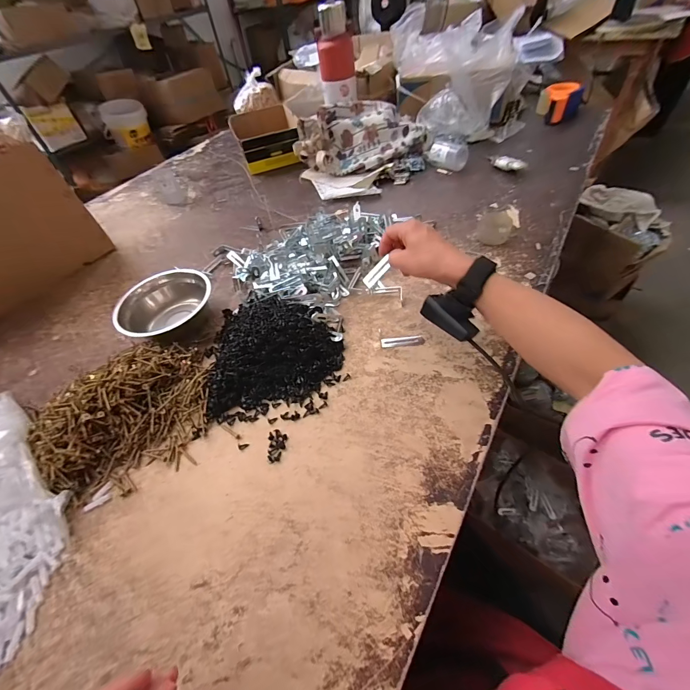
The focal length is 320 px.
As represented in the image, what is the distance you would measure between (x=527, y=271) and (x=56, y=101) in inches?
96.23

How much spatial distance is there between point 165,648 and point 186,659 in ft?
0.077

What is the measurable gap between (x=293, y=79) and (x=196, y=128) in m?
1.285

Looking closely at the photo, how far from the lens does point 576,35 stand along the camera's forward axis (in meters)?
1.399

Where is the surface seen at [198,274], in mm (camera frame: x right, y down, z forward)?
(-251, -121, 547)

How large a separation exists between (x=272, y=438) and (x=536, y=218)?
625mm

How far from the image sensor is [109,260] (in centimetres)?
72.2

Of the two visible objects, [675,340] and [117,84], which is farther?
[117,84]

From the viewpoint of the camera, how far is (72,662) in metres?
0.288

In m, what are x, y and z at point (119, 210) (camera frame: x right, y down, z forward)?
(-0.612, -0.367, 0.867)

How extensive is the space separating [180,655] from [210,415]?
0.234 m

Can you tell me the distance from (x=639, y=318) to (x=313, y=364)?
1.455 metres

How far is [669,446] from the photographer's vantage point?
218mm

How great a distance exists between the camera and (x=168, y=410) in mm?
431

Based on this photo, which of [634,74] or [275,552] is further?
[634,74]

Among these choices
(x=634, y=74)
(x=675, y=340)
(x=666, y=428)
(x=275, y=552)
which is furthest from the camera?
(x=634, y=74)

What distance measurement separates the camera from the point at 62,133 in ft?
5.741

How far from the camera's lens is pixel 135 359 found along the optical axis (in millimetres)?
455

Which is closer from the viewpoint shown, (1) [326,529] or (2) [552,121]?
(1) [326,529]

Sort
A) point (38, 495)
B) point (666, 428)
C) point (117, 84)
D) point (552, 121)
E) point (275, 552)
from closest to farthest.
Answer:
point (666, 428) → point (275, 552) → point (38, 495) → point (552, 121) → point (117, 84)

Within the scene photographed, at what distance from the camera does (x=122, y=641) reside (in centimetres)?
29.3

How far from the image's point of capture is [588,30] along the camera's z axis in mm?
1364

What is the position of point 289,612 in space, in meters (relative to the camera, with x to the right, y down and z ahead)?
(-0.050, 0.244, 0.290)
